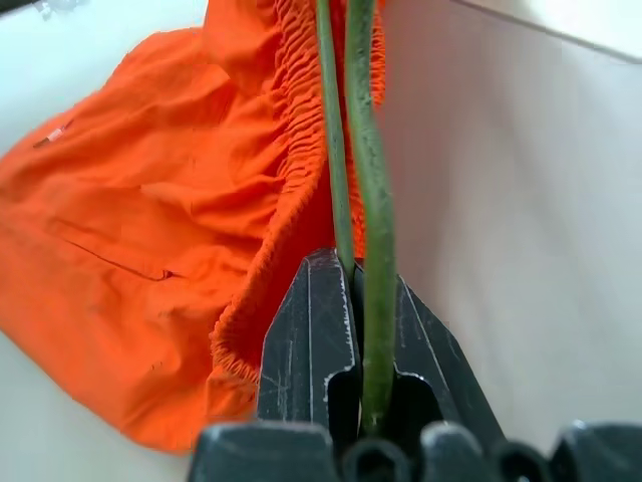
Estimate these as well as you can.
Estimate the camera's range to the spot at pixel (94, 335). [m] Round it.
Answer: About 0.17 metres.
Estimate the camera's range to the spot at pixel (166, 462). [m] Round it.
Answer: About 0.15 metres.
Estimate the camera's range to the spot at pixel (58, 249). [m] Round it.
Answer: About 0.21 metres.
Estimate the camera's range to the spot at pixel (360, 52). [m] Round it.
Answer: About 0.07 metres.
